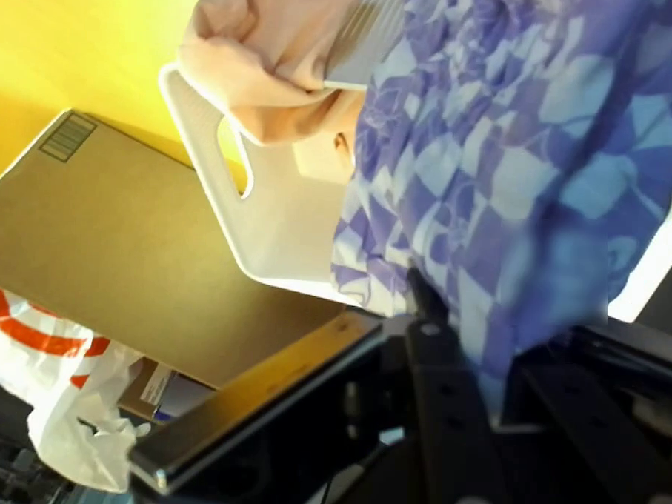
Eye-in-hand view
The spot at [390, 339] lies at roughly 4.9 inches from the camera.
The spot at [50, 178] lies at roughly 27.6 inches from the camera.
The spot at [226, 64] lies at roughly 14.7 inches from the camera.
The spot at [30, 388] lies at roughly 25.8 inches from the camera.
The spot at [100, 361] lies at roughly 26.2 inches from the camera.
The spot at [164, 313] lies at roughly 26.5 inches from the camera.
